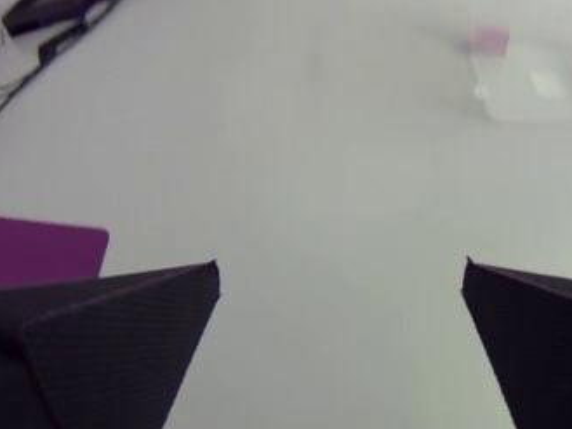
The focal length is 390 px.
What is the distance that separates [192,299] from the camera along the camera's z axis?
96 millimetres

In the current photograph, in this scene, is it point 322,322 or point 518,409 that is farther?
point 322,322

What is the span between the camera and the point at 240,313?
309 millimetres

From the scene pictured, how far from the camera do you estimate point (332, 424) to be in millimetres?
255

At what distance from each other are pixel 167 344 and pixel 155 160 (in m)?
0.349

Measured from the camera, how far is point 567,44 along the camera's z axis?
24.8 cm

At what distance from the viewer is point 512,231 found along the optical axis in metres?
0.300

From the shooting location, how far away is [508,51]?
28.2 cm

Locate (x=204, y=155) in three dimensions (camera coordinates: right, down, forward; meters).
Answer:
(-0.085, -0.059, 0.396)

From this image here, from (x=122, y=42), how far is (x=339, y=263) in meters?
0.486

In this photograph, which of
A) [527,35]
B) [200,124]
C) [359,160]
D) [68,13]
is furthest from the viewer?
[68,13]

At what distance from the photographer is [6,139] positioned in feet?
1.574

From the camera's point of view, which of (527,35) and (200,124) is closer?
(527,35)

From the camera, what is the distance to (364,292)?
0.986 ft

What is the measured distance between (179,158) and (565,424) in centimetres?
39.4

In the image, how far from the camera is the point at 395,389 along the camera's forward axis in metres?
0.259

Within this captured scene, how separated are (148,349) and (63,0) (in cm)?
77.8

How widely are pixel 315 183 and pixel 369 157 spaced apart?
57 mm

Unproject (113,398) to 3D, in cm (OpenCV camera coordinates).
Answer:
(-3.3, 3.5, 6.4)

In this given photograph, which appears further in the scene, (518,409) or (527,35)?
(527,35)

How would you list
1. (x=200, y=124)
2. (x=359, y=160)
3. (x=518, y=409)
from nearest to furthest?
1. (x=518, y=409)
2. (x=359, y=160)
3. (x=200, y=124)

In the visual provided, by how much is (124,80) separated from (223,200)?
0.265 m

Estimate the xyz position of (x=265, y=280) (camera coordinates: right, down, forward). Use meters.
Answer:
(-0.018, 0.054, 0.319)
